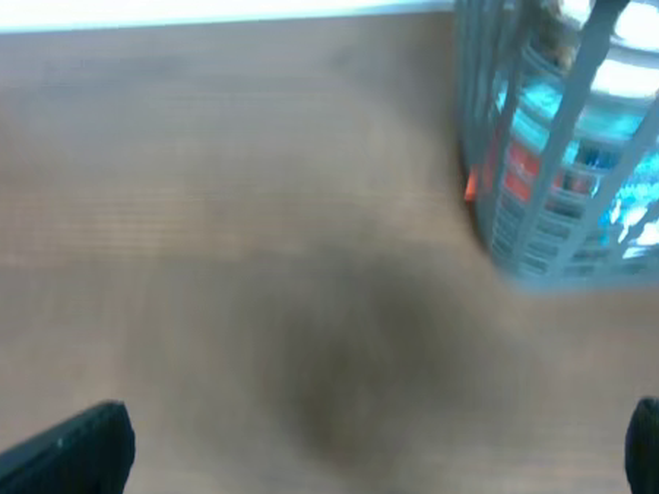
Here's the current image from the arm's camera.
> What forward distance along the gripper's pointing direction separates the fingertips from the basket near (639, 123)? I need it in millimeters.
The approach-axis offset between the TCP and the basket near (639, 123) is 129 mm.
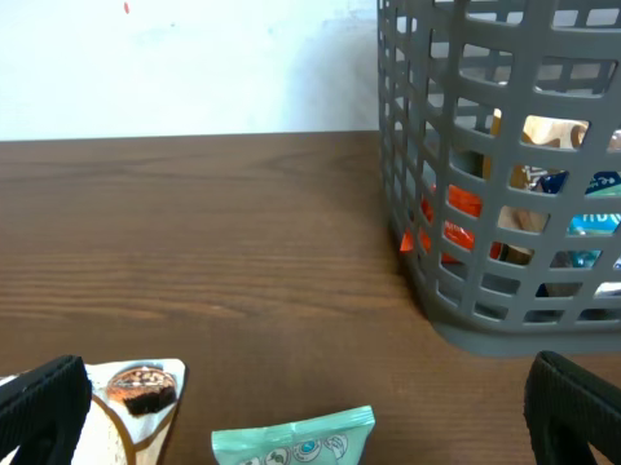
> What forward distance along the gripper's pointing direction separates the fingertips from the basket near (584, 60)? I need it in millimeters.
The approach-axis offset between the TCP and the basket near (584, 60) is 95 mm.
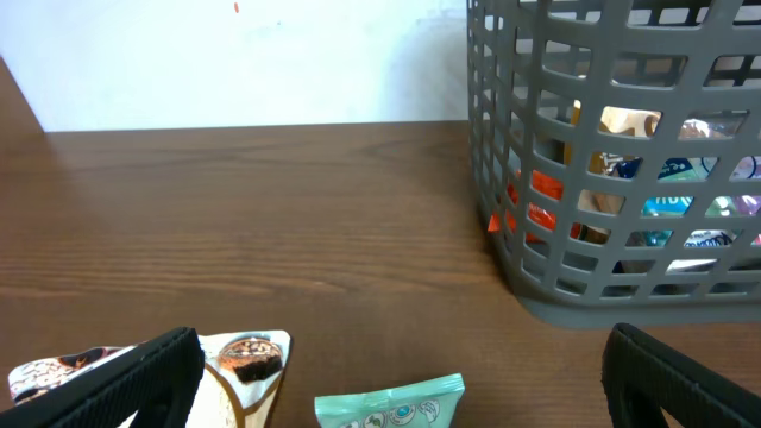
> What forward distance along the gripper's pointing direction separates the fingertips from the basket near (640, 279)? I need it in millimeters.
The approach-axis offset between the TCP and the basket near (640, 279) is 121 mm.
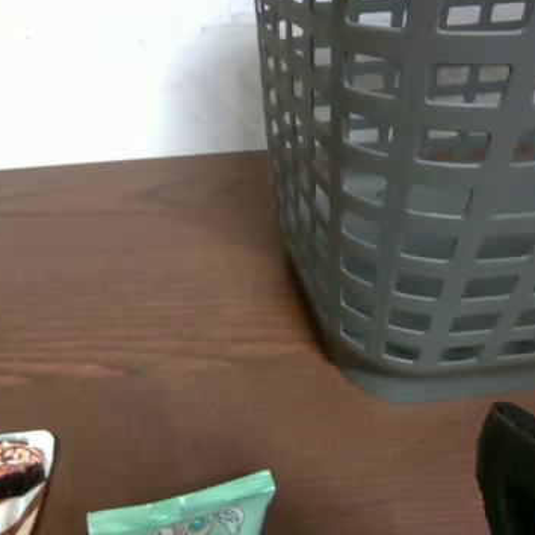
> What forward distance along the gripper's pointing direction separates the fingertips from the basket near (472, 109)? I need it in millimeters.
The approach-axis offset between the TCP and the basket near (472, 109) is 100 mm.
